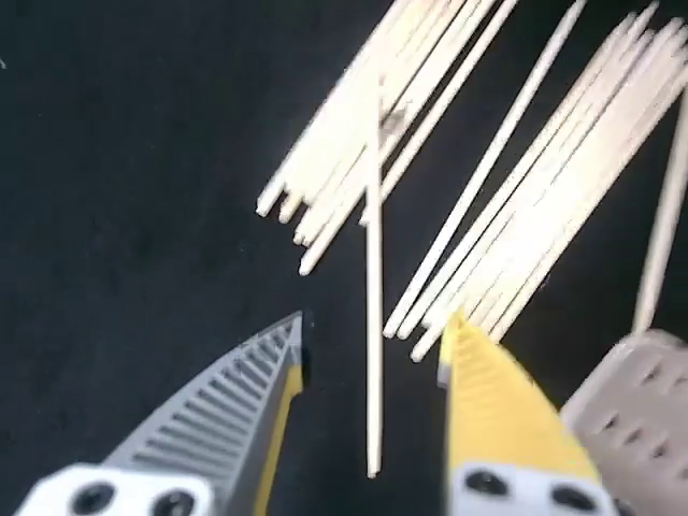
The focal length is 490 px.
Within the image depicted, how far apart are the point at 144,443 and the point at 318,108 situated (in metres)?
0.189

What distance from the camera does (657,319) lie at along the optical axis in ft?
0.747

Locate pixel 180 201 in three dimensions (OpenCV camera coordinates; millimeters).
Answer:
(-75, -25, 243)

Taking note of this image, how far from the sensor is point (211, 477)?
79mm

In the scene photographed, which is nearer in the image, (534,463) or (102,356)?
(534,463)

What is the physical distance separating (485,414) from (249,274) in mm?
161

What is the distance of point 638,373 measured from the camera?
0.208 m

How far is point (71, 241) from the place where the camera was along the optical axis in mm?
245

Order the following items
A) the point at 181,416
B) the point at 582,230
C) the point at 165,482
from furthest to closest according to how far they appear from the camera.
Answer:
the point at 582,230 > the point at 181,416 > the point at 165,482

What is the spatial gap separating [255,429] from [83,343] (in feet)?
0.611

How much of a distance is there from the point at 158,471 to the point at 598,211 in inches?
8.79

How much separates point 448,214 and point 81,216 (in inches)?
7.15

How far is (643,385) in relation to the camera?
0.199 meters

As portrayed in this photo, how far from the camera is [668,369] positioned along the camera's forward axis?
7.60 inches

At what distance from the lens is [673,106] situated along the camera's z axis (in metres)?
0.234

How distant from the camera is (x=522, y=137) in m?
0.236

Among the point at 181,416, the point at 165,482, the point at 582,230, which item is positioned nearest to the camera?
the point at 165,482

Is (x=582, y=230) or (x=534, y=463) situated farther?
(x=582, y=230)

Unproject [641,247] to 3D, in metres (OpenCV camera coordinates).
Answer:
(0.145, -0.002, 0.230)

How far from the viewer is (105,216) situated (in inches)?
9.63

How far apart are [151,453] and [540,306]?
196 millimetres

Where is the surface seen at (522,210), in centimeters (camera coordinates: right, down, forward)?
(9.0, -2.0, 23.2)

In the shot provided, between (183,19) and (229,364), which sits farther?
(183,19)
